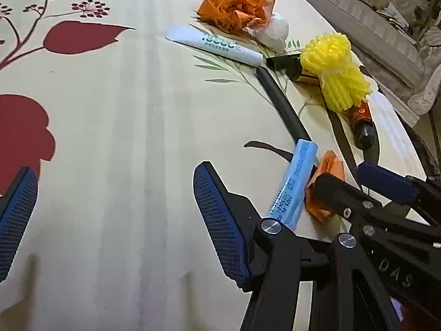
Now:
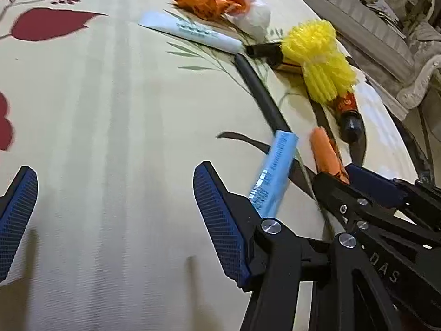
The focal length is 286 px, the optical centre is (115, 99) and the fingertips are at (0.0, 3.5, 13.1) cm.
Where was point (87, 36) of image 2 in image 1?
[118, 50]
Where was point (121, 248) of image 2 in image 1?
[162, 249]
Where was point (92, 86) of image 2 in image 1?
[127, 99]
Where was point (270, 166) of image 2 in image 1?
[293, 173]
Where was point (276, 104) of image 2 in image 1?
[296, 114]
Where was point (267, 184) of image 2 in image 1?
[291, 189]
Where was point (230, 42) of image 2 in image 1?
[252, 55]
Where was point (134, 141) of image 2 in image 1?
[170, 150]
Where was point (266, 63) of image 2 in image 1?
[286, 75]
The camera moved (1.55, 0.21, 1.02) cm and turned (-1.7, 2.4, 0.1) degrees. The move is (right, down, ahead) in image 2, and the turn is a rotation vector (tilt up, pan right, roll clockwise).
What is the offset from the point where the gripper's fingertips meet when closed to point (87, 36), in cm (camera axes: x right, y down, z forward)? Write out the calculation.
In image 1: (118, 50)
Lens distortion: small
With the camera's turn undone = (118, 50) rotated by (1.7, -2.4, -0.1) degrees = (106, 41)
Disparity in x = 106 - 87 = 19 px
Pixels from centre = 106 - 115 = -9 px
Depth = (focal length * move right - pixels from centre * move ahead) / disparity = (286 * 1.55 - (-9) * 1.02) / 19 = (443.3 - (-9.18)) / 19 = 452.48 / 19 = 23.8 cm
Right of the camera = (x - centre x) * depth / focal length = (87 - 115) * 23.8 / 286 = -2.3 cm
Down from the camera = (y - centre y) * depth / focal length = (36 - 99) * 23.8 / 286 = -5.2 cm
From the fingertips = (right, down, depth) - fingertips = (-2.3, -5.2, 23.8) - (0.0, 3.5, 13.1) = (-2.3, -8.7, 10.7) cm
If I closed now, would that point be between the fingertips? no
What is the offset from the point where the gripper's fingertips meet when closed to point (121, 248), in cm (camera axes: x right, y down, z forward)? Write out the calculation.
In image 1: (162, 249)
Lens distortion: too large to triangulate
Depth: about 12.1 cm
Right of the camera: about 0.3 cm
Down from the camera: about 7.0 cm
From the fingertips = (right, down, depth) - fingertips = (0.3, 7.0, 12.1) - (0.0, 3.5, 13.1) = (0.3, 3.5, -1.0) cm
If I closed now, would that point be between the fingertips? no
